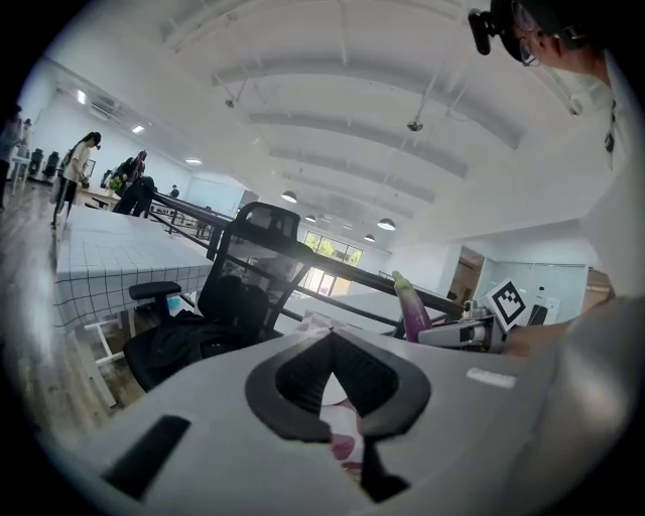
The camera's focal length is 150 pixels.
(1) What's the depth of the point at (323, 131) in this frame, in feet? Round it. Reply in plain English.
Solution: The distance from the camera to the point at (323, 131) is 10ft.
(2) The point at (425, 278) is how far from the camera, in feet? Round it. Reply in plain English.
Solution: The estimated depth of the point at (425, 278) from the camera is 12ft.
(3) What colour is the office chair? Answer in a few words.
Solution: Black
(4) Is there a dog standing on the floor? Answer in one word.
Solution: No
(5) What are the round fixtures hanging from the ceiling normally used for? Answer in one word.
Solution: Lighting
